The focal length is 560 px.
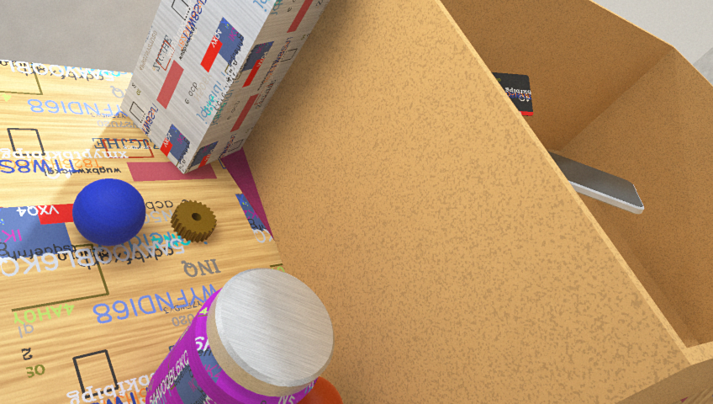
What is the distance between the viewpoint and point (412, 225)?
1.072 ft

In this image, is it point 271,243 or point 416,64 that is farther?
point 271,243

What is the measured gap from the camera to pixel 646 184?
80.1 cm

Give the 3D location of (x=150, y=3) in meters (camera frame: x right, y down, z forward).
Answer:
(-0.305, -0.293, 0.828)

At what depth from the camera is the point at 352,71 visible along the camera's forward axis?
1.243 ft

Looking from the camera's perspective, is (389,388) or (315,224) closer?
(389,388)

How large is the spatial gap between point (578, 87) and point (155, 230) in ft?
2.023

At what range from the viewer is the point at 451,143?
1.008 feet

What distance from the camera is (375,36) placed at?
0.362 meters

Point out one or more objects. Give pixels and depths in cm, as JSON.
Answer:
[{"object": "ball", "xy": [108, 212], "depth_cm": 33.5}, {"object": "jar", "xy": [249, 345], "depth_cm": 25.2}, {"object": "gear", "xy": [193, 221], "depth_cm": 40.1}]

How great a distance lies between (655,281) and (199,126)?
0.674 meters

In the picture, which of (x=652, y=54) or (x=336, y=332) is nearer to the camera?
(x=336, y=332)

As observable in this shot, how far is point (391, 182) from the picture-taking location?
1.125 ft

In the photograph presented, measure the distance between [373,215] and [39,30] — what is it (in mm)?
668

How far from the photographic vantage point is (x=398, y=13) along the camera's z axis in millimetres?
347

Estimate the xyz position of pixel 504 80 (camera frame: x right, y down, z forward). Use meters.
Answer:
(0.154, -0.127, 0.585)

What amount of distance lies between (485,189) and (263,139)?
0.771 feet

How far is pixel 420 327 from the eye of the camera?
0.317 metres
